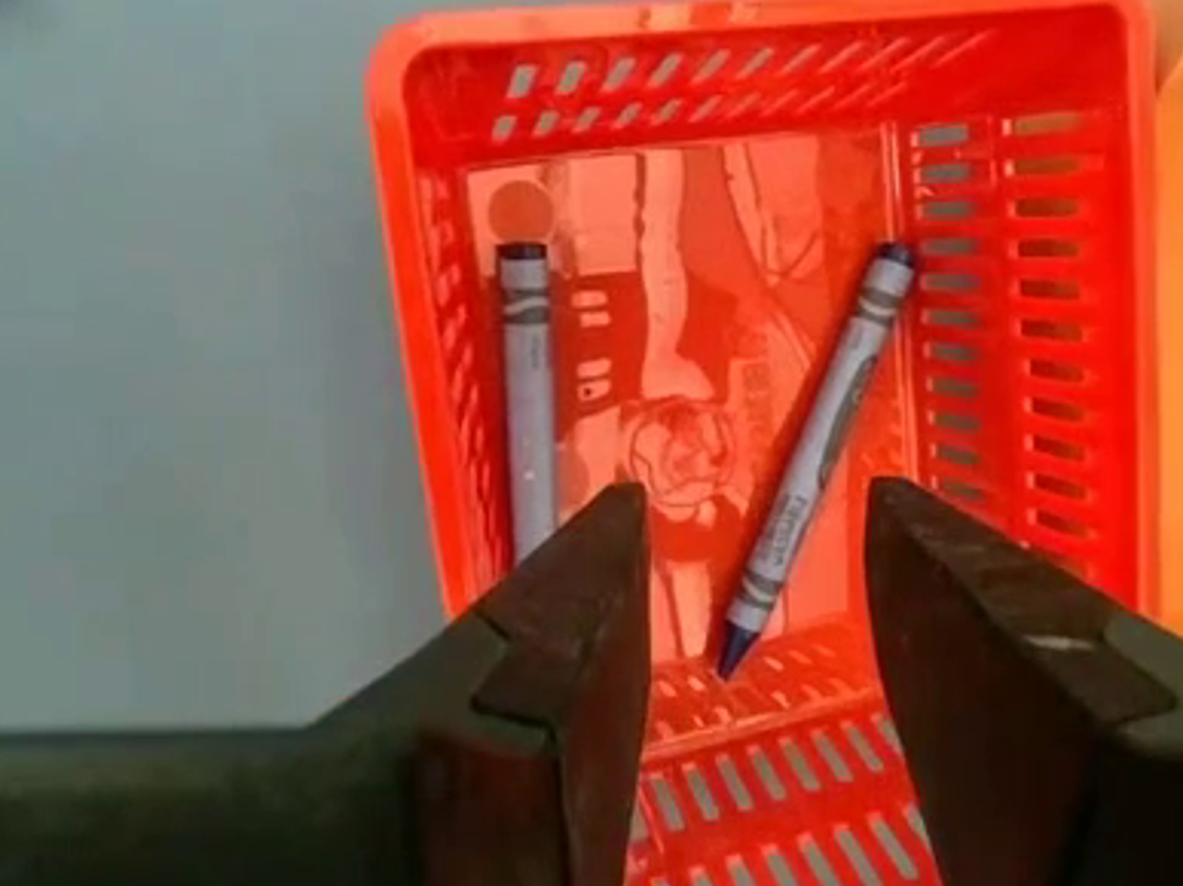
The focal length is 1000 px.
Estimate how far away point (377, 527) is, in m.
0.184
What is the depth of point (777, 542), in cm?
19.6
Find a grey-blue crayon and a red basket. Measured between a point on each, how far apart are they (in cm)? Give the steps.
Grey-blue crayon: at (891, 270), depth ≈ 19.3 cm
Red basket: at (707, 139), depth ≈ 18.7 cm
Offset across the image ≈ 4.3 cm
Depth offset = 19.3 - 18.7 = 0.6 cm
Straight-line distance = sqrt(offset across the image^2 + depth offset^2) = sqrt(4.3^2 + 0.6^2) = 4.3 cm
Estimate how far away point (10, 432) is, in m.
0.165
